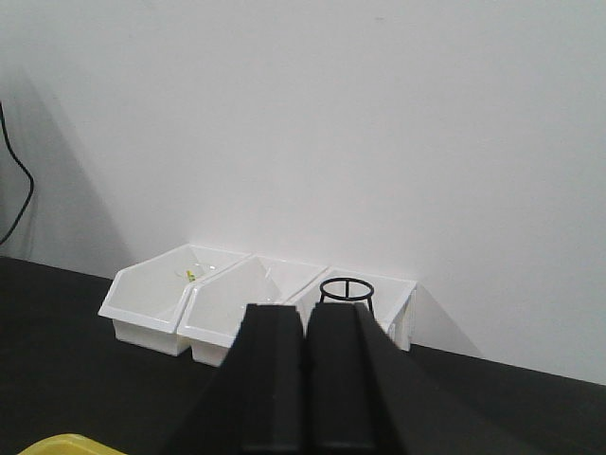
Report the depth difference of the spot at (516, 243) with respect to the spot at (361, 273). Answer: -4.6in
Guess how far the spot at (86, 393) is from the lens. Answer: 25.8in
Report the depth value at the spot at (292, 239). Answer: 34.1in
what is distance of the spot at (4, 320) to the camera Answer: 34.4in
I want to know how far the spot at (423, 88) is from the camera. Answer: 28.2in
